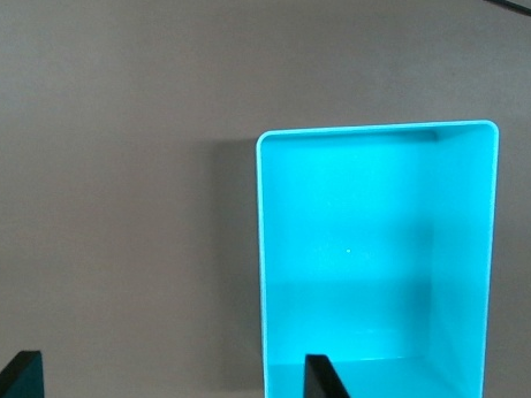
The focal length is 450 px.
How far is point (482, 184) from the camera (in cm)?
46.0
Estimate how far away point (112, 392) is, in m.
0.579
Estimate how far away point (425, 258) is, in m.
0.551
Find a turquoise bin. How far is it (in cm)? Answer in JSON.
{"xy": [377, 212], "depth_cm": 54.3}
